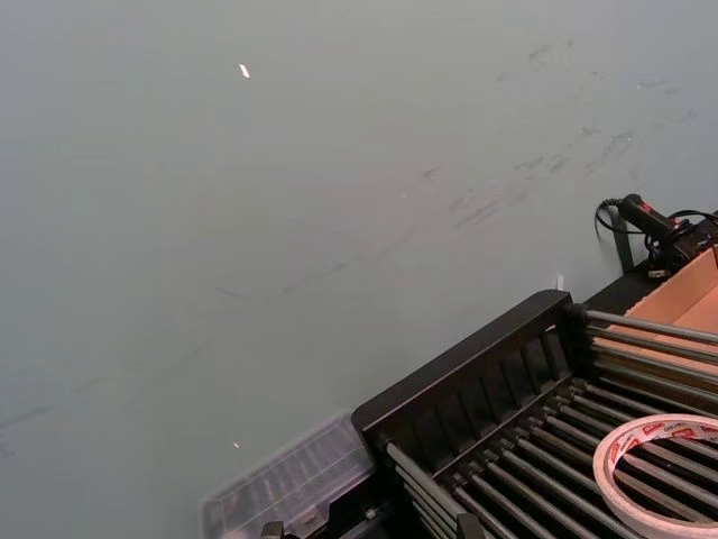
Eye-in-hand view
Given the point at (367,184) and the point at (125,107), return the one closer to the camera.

Depth-wise, of the point at (367,184) and the point at (125,107), the nearer is the point at (125,107).

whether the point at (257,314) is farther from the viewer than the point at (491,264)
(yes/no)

No.

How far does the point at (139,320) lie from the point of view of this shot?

The point at (139,320) appears at a camera distance of 38 cm.

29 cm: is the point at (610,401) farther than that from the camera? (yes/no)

Yes.

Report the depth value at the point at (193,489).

From the lens, the point at (193,489) is about 43 cm away.

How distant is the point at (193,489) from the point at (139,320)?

A string stretched from the point at (139,320) to the point at (193,489) would measure 18 cm.

